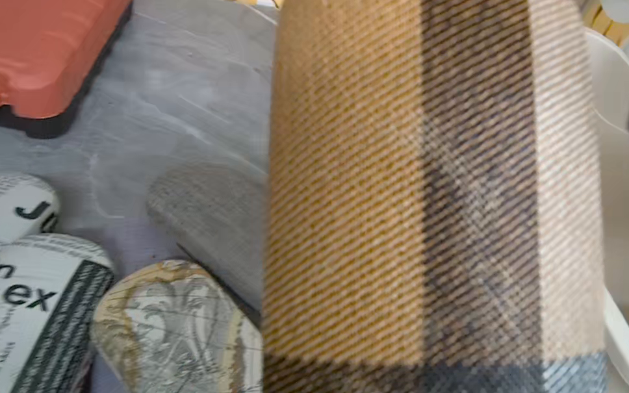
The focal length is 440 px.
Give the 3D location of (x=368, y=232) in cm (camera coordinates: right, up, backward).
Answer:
(0.8, -0.5, -6.4)

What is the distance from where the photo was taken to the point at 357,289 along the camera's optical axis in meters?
0.064

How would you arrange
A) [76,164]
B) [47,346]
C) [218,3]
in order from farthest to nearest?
[218,3] → [76,164] → [47,346]

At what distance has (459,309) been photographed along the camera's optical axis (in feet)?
0.193

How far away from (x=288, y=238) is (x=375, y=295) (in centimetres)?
1.7

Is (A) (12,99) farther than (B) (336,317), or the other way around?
(A) (12,99)

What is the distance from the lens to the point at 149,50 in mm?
489

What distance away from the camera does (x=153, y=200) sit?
31.1cm

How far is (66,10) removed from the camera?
40.7 centimetres

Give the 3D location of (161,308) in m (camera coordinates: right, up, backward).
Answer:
(-0.075, -0.055, -0.256)

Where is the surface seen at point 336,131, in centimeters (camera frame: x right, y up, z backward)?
(0.4, 0.9, -6.8)

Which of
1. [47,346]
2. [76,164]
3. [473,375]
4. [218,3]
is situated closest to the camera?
[473,375]

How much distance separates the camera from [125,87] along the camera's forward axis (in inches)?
17.77

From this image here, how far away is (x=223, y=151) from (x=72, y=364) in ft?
0.690

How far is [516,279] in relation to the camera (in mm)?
58

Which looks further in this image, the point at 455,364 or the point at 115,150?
the point at 115,150

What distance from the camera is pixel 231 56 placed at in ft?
1.680

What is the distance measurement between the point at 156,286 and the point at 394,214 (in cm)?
22.5

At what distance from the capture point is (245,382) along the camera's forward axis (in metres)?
0.242

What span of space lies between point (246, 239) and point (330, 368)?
0.234 metres

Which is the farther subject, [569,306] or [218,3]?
[218,3]

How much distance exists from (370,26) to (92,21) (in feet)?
1.308

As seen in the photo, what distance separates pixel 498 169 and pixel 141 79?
17.70 inches
